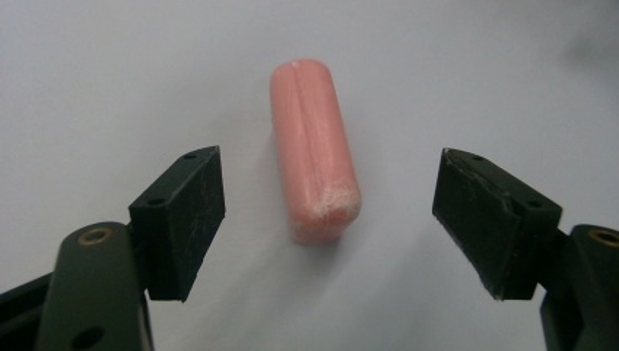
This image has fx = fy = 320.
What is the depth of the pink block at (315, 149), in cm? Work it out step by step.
Physical size ≈ 3.0 cm
Edges: (279, 158), (346, 143)
Size in pixels = √((346 − 279)² + (158 − 143)²) = 69 px
Distance = focal length × physical size ÷ size in pixels = 320 × 3.0 ÷ 69 = 13.9 cm
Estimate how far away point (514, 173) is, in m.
0.195
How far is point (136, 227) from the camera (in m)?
0.074
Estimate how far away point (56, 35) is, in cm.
21.2
